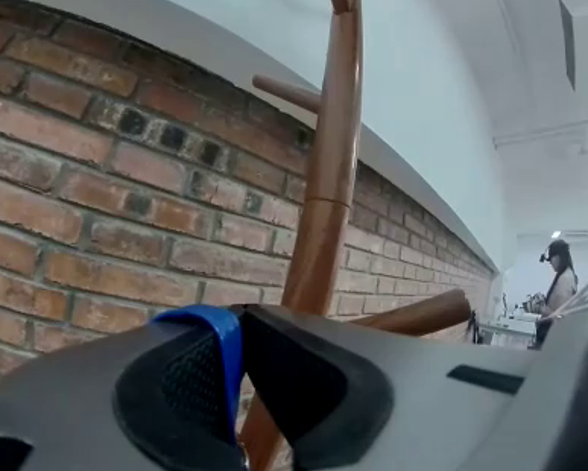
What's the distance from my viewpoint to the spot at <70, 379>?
39 millimeters.
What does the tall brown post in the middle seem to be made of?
It seems to be made of polished wood.
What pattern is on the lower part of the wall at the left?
It has rows of reddish-brown bricks separated by greyish mortar lines.
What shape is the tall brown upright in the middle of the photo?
It is a long, rounded pole with shorter pegs sticking out from it.
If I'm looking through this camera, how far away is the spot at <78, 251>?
230 millimeters.
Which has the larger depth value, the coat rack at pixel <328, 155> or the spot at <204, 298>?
The spot at <204, 298>.
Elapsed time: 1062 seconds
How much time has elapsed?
1062 seconds
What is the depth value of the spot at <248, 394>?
435 millimeters.
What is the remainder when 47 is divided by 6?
5
